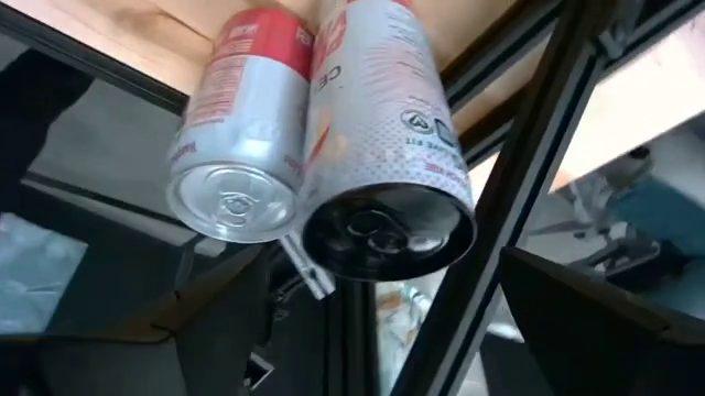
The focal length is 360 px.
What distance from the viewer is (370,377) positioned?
0.670 feet

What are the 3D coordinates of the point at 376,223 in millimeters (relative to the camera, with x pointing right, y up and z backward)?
(5, -8, -112)

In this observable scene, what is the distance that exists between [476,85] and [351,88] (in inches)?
5.13

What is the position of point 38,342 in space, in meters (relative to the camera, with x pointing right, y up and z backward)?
(-0.033, -0.015, -0.036)

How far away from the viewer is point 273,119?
0.481 feet

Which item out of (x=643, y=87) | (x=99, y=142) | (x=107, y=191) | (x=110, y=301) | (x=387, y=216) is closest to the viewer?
(x=387, y=216)

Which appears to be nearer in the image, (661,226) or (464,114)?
(464,114)

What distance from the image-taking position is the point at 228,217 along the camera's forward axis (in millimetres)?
157

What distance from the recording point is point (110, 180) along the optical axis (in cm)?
135.6

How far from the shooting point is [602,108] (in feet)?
0.86

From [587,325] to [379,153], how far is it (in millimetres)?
65

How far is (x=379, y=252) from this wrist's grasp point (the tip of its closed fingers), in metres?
0.01

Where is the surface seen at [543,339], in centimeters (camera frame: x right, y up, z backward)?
(4.4, -3.4, -8.5)

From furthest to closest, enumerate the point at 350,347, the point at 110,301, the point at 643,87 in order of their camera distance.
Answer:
the point at 110,301 → the point at 643,87 → the point at 350,347

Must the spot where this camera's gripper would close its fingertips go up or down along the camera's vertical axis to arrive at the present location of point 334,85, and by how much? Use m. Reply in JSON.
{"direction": "up", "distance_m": 0.061}

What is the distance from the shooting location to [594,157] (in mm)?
307

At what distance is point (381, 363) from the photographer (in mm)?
216

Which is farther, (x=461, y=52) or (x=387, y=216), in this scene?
(x=461, y=52)

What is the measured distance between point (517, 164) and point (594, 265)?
59.82 inches

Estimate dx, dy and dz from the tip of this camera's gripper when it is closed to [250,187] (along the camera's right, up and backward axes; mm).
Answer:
(-54, 23, -34)

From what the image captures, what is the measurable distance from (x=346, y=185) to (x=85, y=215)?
1.85 meters

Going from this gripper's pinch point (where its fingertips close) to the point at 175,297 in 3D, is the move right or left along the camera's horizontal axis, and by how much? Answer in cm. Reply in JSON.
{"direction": "left", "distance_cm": 4.7}

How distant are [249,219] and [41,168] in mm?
1626

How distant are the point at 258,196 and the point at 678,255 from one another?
4.995 ft

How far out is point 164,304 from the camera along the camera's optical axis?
67mm

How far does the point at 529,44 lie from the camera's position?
8.10 inches

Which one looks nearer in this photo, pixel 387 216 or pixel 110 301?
pixel 387 216
